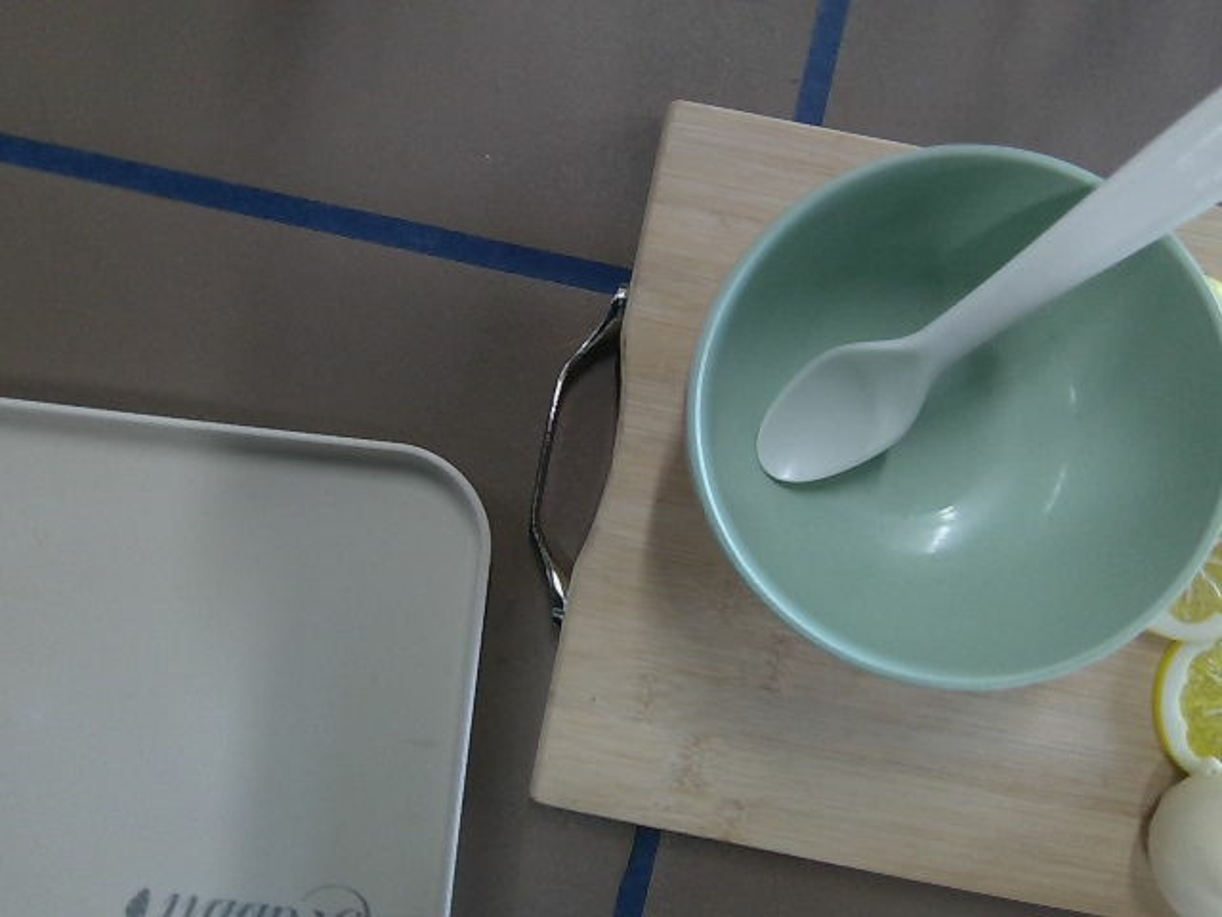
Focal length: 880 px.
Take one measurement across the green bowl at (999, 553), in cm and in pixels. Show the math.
Actual span ≈ 13.4 cm
Edge pixels: (954, 148), (954, 686)
Span in the image = 686 − 148 = 538 px
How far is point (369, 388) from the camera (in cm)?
30.7
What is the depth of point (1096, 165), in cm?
30.2
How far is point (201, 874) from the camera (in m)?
0.31
